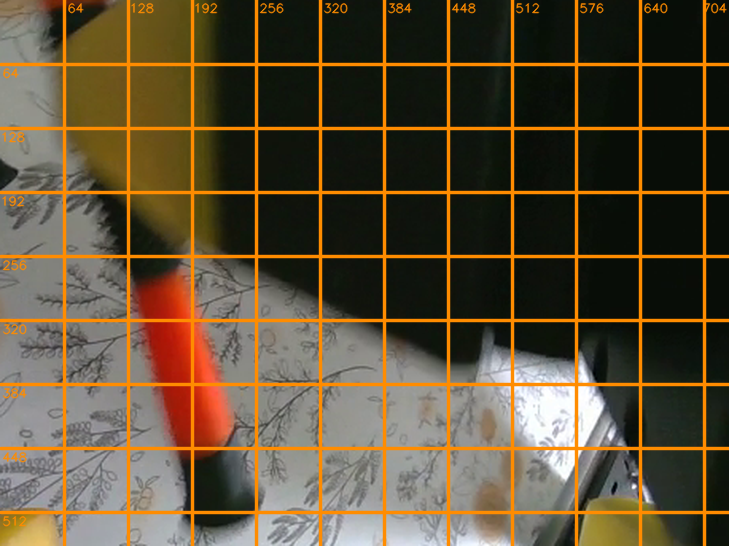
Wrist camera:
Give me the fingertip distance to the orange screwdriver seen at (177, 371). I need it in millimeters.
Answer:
~34 mm.
